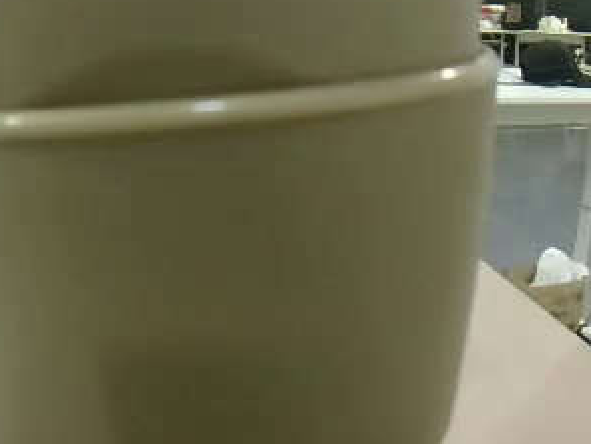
Q: What's the camera depth reading for the spot at column 558, row 72?
A: 209.5 cm.
Q: Determine whether the spot at column 532, row 279 is positioned at a distance of less than 550 cm from the camera.
A: Yes.
Q: Find the real distance, not the image one, between the spot at column 4, row 367 and the spot at column 66, row 287.
A: 1.5 cm.
Q: How far off is the spot at column 66, row 287 from whoever took this picture?
A: 6.6 cm.
Q: How far apart, point to point, are the spot at column 2, row 144 and the spot at column 184, row 405?
A: 3.2 cm.
Q: Please determine how far apart the spot at column 532, row 279 and the spot at column 112, row 343 are.
A: 244.3 cm.
